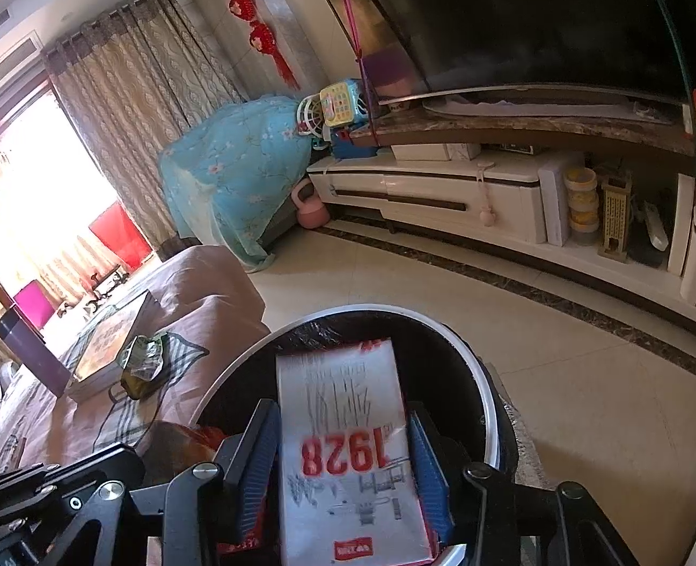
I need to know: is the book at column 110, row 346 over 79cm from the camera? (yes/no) No
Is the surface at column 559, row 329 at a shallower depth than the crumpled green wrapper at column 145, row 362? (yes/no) No
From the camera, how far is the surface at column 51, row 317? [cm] About 226.8cm.
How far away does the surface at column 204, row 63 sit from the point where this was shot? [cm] The camera is 178.3cm from the surface at column 204, row 63.
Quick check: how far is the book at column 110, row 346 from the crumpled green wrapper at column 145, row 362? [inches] Roughly 5.4in.
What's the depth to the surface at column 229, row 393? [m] About 0.208m from the camera.
